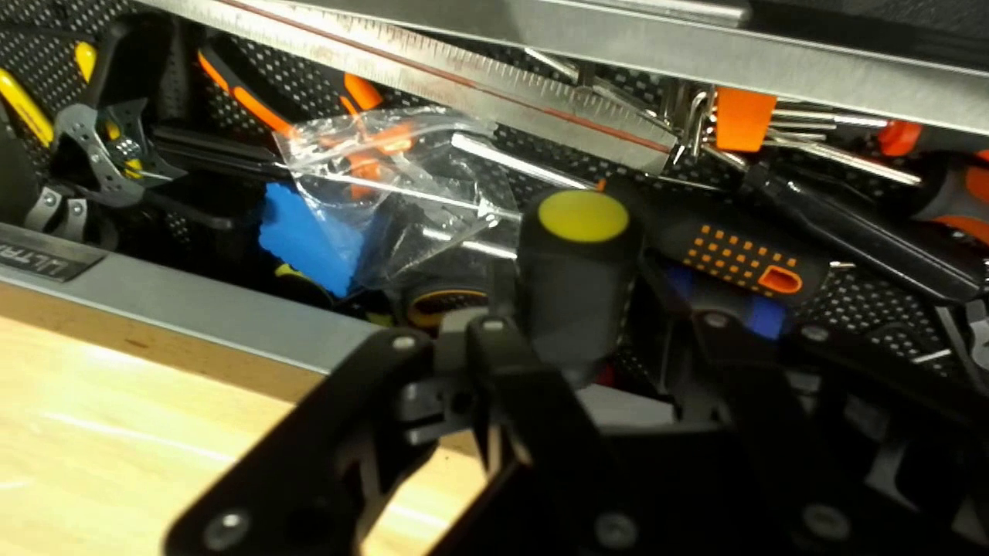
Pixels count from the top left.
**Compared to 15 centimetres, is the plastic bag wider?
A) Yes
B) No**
B

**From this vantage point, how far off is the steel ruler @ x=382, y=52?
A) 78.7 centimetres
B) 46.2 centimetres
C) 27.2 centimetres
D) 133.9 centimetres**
C

